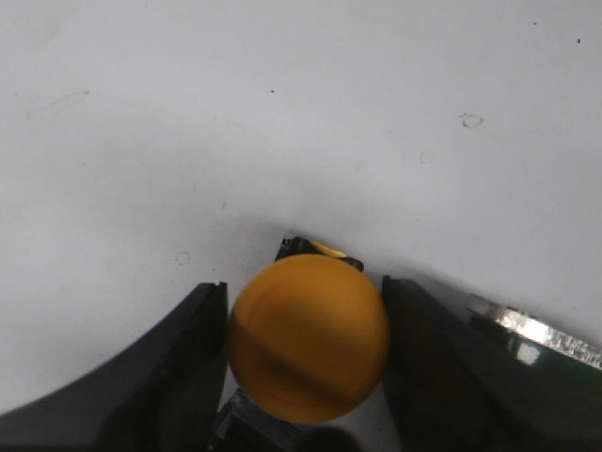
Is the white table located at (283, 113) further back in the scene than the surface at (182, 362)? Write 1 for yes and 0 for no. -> 1
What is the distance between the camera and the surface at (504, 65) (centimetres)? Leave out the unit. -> 19.0
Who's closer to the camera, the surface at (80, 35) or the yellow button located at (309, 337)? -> yellow button located at (309, 337)
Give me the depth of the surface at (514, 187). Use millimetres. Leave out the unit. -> 188
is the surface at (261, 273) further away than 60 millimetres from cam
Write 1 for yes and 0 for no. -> 1
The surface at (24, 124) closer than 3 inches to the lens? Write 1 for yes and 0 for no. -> 0
